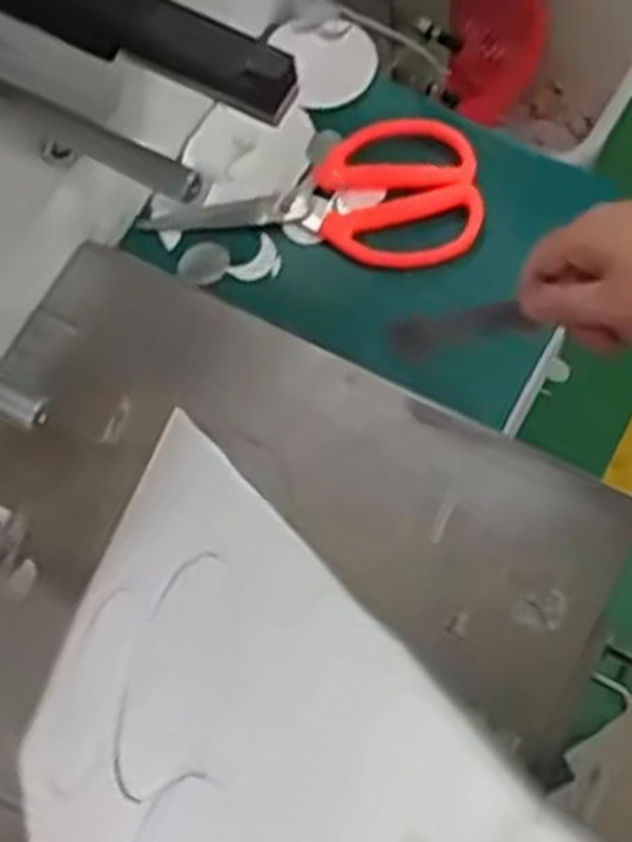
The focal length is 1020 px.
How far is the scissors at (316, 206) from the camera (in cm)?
68.4
